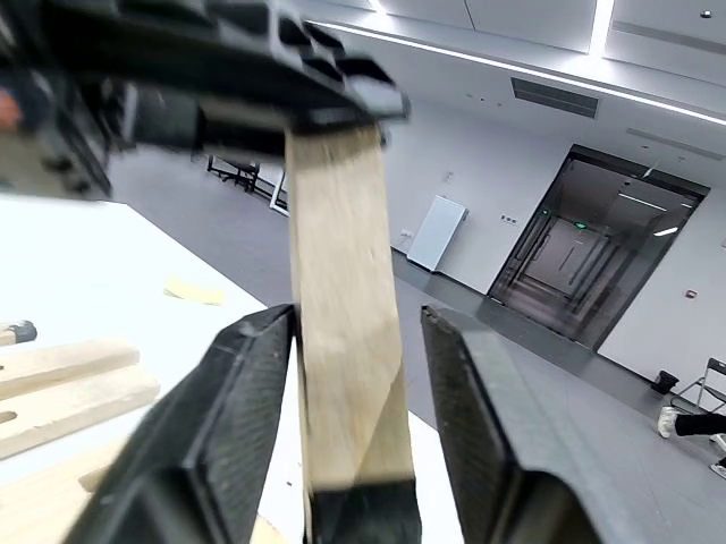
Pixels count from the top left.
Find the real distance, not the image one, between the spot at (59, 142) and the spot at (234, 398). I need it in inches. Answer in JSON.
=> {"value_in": 2.7}
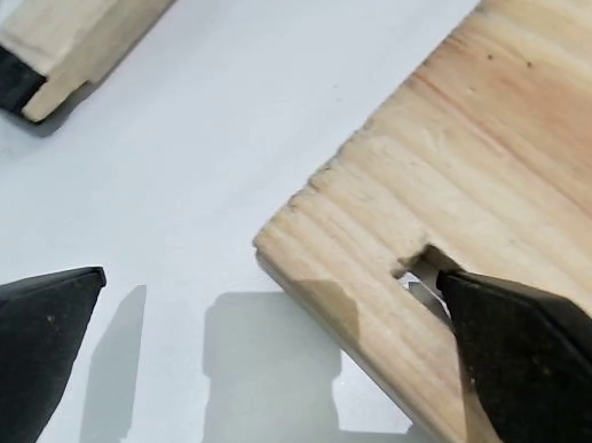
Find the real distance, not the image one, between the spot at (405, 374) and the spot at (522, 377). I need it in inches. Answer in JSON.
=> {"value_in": 1.1}
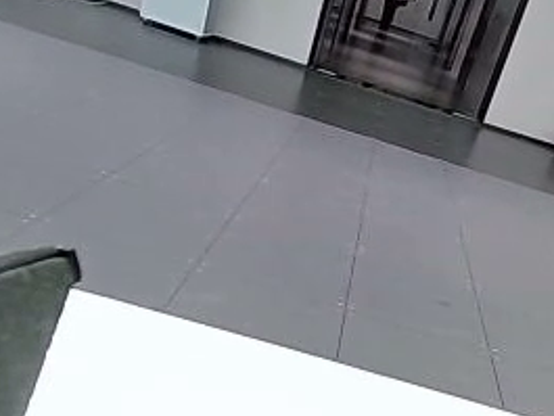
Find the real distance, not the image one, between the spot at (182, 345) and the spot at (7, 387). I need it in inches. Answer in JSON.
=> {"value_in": 13.1}
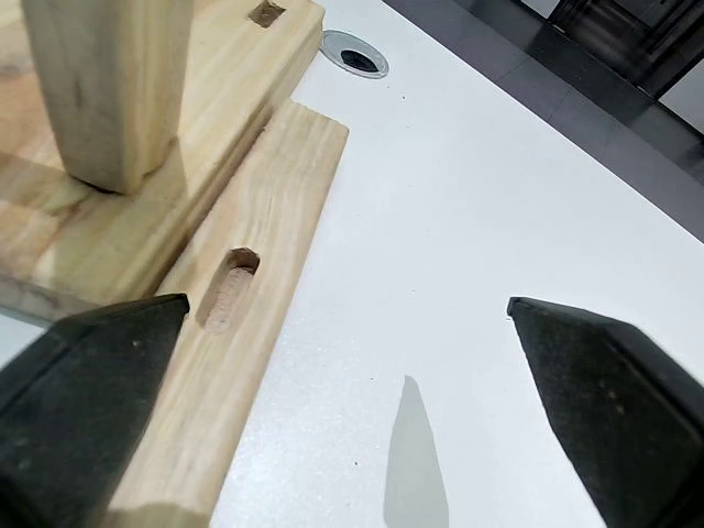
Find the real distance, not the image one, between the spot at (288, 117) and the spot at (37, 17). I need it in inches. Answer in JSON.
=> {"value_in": 4.1}
